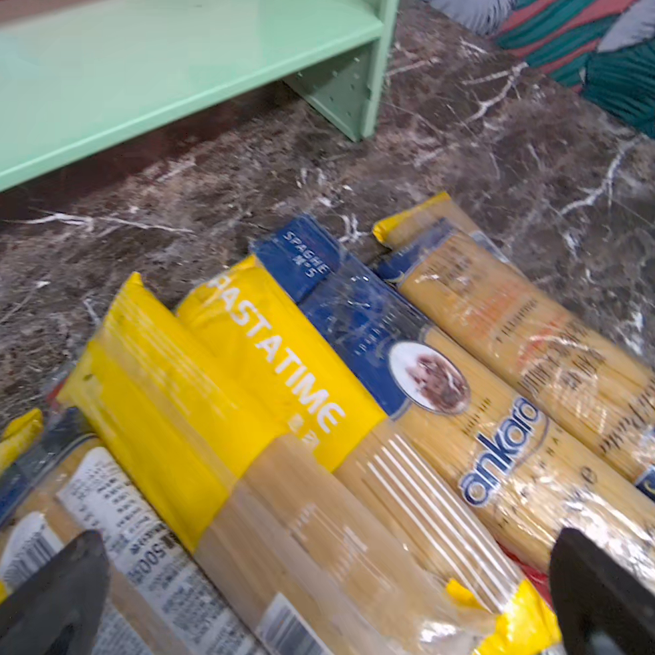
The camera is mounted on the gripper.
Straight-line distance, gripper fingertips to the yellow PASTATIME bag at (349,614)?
Roughly 12.9 cm
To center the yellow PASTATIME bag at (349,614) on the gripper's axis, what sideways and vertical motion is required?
1.2 cm right, 11.6 cm down
